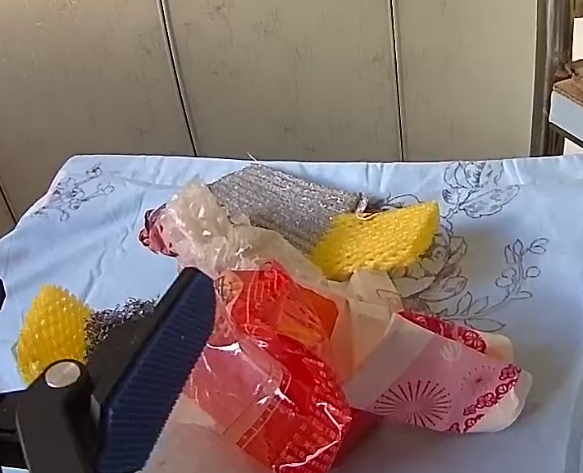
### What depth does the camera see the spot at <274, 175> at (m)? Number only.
0.398

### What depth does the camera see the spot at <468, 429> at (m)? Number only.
0.214

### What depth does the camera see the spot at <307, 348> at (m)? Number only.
0.164

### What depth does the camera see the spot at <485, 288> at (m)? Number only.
0.292

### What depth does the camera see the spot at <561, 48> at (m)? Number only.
0.402

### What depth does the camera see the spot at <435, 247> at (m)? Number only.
0.328

